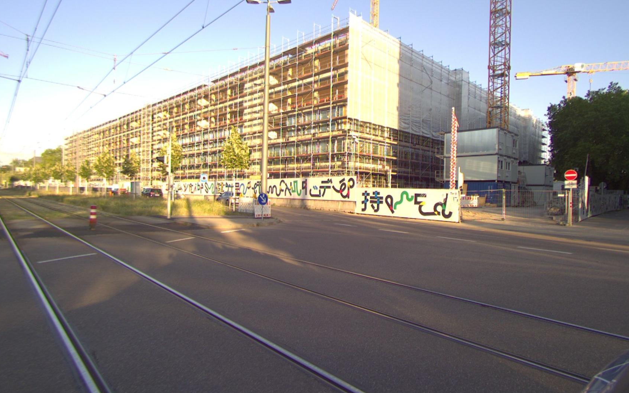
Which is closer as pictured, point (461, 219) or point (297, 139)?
point (461, 219)

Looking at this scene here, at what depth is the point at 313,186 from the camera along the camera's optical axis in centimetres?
3468

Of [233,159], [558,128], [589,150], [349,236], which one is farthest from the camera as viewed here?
[558,128]

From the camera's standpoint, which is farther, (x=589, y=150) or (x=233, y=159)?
(x=589, y=150)

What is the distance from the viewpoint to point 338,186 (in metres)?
31.8

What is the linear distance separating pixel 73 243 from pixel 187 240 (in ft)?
9.13

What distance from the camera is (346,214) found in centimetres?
2718

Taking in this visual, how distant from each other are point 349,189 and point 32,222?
70.7 ft

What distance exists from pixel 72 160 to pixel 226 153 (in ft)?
164

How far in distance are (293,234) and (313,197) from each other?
22368 mm

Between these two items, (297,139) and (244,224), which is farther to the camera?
(297,139)

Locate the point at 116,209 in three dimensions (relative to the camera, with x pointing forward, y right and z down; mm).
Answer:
(21771, -11754, 764)

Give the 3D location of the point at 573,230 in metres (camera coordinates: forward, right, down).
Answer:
(18.95, 13.22, 1.70)

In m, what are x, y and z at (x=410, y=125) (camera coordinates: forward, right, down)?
(51.85, 13.53, -9.66)

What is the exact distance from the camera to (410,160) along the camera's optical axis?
5516cm

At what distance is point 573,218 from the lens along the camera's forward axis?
2453cm

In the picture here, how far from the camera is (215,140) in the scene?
68.3 metres

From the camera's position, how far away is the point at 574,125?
228ft

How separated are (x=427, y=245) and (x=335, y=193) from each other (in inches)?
834

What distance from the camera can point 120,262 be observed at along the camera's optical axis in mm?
7441

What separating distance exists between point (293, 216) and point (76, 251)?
14868 mm

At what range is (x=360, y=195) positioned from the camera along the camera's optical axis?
29646mm

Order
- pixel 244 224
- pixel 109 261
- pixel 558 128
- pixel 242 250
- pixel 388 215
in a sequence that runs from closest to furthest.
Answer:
pixel 109 261 → pixel 242 250 → pixel 244 224 → pixel 388 215 → pixel 558 128
